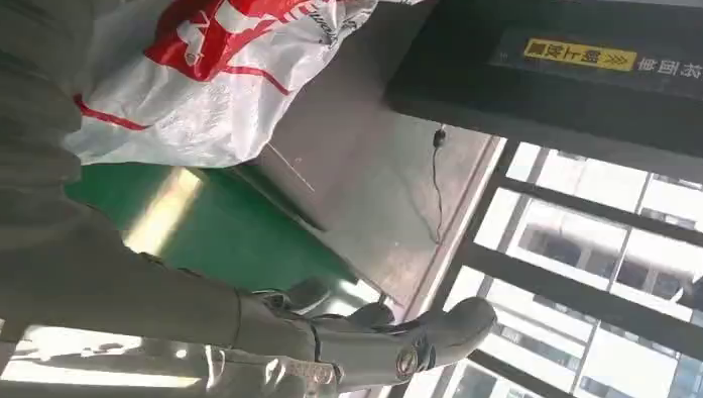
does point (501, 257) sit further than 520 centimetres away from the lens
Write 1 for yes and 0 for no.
0
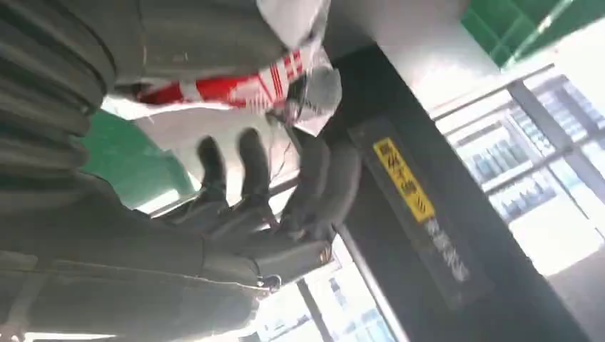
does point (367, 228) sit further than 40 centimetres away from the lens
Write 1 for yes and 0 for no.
0
